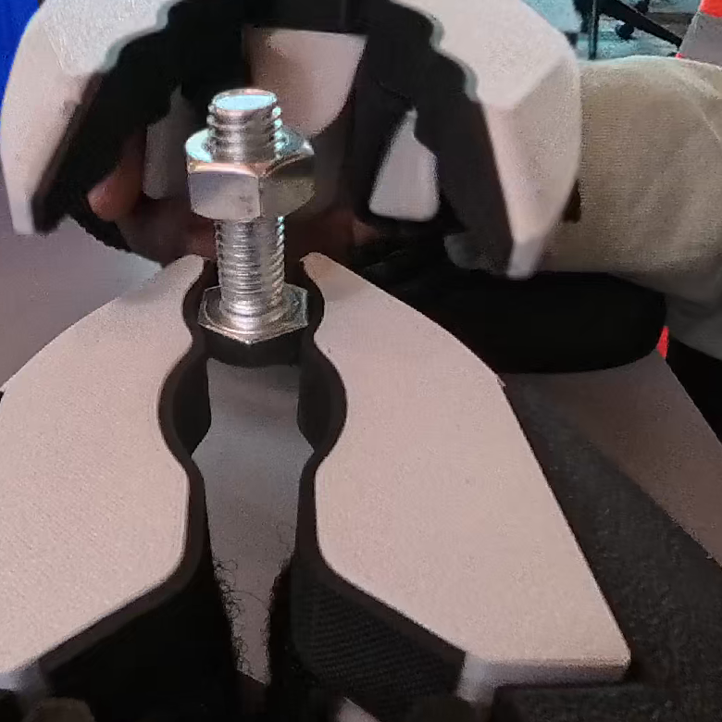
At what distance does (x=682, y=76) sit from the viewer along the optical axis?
28.1 cm

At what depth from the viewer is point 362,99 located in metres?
0.164

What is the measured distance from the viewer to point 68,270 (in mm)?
288

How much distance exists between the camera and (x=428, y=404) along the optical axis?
95mm

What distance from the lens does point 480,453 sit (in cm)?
8.9
